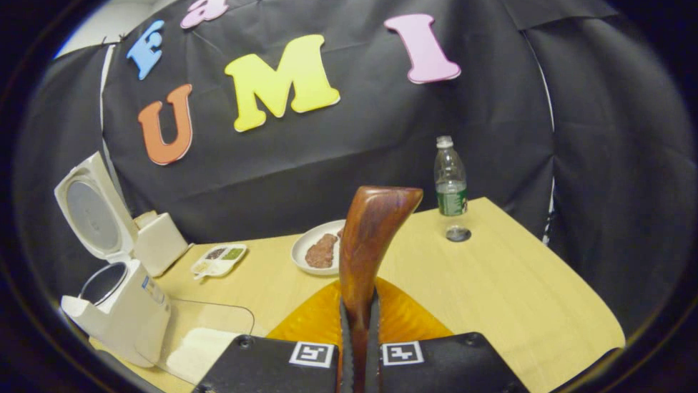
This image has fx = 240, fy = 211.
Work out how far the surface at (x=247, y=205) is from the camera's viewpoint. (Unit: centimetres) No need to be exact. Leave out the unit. 73
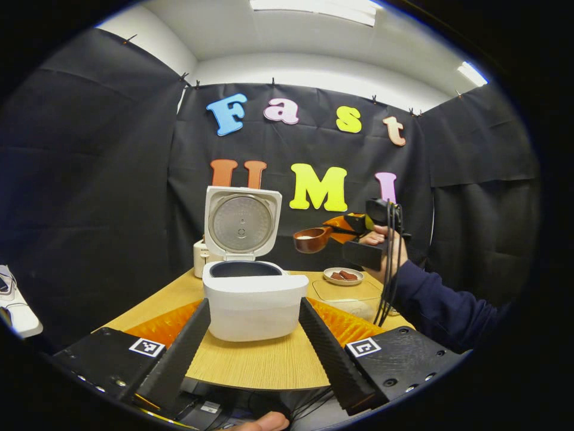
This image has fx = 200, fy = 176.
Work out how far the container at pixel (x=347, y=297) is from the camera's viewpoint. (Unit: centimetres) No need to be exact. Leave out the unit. 61
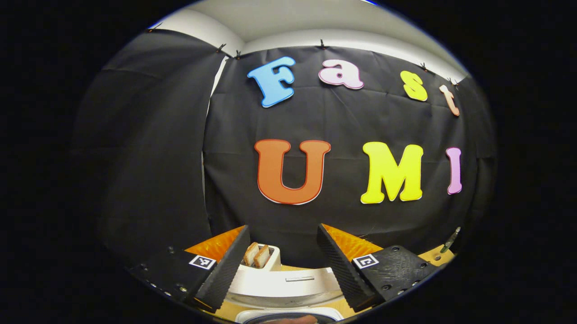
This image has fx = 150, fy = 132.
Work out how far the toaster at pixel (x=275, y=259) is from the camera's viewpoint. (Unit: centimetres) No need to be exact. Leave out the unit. 38
